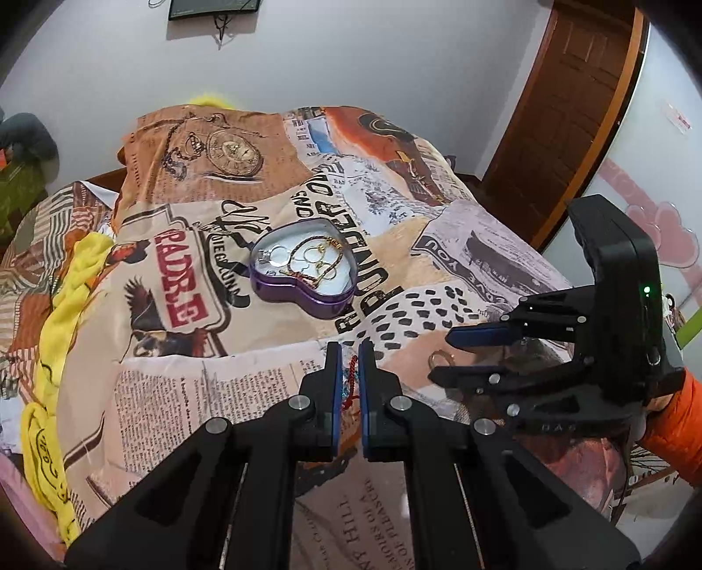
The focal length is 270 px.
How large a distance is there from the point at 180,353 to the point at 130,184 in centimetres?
38.3

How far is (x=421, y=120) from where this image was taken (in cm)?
149.1

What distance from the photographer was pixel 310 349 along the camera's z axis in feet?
0.72

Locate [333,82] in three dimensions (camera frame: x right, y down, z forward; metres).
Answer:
(-0.098, -1.039, 1.113)

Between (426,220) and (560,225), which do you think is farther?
(560,225)

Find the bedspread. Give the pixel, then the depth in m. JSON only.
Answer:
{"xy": [220, 395], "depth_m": 0.169}

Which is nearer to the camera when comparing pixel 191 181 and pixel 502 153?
pixel 191 181

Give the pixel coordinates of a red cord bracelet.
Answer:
[351,386]

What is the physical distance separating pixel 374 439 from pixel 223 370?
0.16m

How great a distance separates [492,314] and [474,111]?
1990 millimetres

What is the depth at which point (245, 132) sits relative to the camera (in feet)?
1.71

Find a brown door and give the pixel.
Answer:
[566, 110]

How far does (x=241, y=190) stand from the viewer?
0.44 meters

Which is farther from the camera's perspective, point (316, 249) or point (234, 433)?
point (316, 249)

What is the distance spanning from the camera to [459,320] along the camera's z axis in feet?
0.73

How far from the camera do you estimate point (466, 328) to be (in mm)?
193

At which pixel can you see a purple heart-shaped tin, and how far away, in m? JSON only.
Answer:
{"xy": [303, 303], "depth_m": 0.239}

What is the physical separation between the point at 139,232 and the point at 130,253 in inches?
5.87

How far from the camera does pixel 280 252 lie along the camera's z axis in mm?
251

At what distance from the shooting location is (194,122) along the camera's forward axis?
0.40 meters

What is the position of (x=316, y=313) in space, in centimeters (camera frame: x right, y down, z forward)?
(-3.2, 2.8, 24.0)
